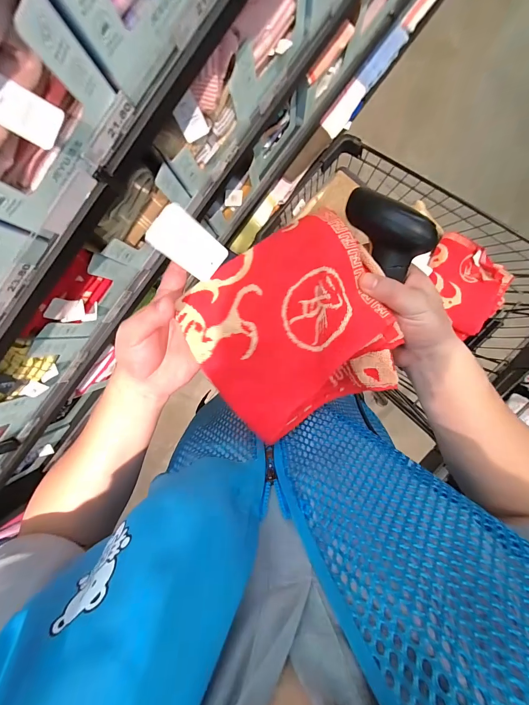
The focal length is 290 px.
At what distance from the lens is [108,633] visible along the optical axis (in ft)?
0.531

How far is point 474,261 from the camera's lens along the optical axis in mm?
671

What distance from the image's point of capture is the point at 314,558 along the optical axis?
196 millimetres

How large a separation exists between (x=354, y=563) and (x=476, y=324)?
2.311 ft

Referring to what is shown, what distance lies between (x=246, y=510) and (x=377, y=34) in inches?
48.25

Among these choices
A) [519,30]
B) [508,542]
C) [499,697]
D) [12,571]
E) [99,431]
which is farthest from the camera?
[519,30]

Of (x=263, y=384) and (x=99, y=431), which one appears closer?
(x=263, y=384)

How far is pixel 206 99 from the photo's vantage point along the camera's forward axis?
0.476 meters

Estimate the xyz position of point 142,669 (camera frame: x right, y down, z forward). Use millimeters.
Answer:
(-61, 158, 147)

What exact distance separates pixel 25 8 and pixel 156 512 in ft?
1.399

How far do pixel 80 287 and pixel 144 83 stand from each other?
0.352m

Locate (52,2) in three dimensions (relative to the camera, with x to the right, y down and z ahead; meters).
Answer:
(-0.188, -0.311, 0.261)

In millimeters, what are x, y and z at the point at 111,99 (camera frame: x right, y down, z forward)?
(-183, -304, 353)

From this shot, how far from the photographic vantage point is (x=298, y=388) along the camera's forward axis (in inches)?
11.09

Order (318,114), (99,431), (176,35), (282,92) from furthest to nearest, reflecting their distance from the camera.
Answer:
(318,114) → (282,92) → (176,35) → (99,431)

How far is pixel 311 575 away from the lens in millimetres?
186

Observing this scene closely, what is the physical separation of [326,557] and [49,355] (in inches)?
25.48

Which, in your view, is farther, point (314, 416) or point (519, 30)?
point (519, 30)

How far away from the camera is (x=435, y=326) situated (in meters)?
0.282

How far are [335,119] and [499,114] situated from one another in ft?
2.634

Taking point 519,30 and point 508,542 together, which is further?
point 519,30

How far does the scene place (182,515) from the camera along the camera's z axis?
21.6 cm

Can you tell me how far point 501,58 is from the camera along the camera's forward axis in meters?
1.180
